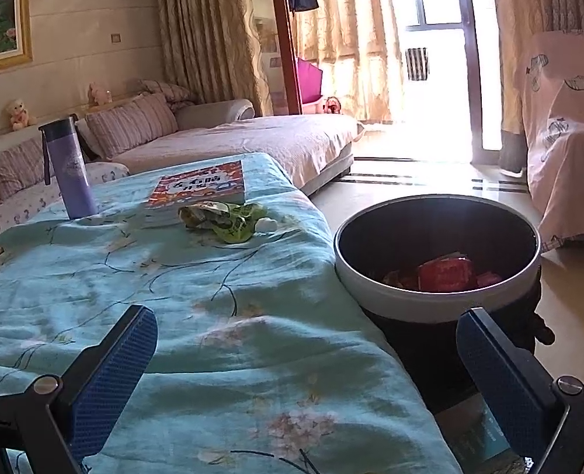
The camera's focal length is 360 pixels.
Prompt: Guess how far the spot at pixel [125, 45] is from the lens. A rough figure will do. Tell me briefly.
Response: Approximately 249 cm.

Prompt: What's the camera depth reading for the spot at pixel [61, 372]? A rough figure will do. Tell me briefly.
Response: Around 25 cm.

Prompt: Given 13 cm, is the spot at pixel [112, 391] nearer the camera than that? (Y/N)
Response: Y

Prompt: What depth would a depth sensor at the camera report for the spot at pixel [193, 192]? A rough figure will do. Tell me briefly.
Response: Looks like 55 cm.

Prompt: Camera-wise, the spot at pixel [7, 165] or the spot at pixel [134, 212], which is closer? Tell me briefly.
Response: The spot at pixel [134, 212] is closer to the camera.

Prompt: Find the depth of the spot at pixel [565, 323]. A rough figure will do. Tell me briefly.
Response: That's 76 cm.

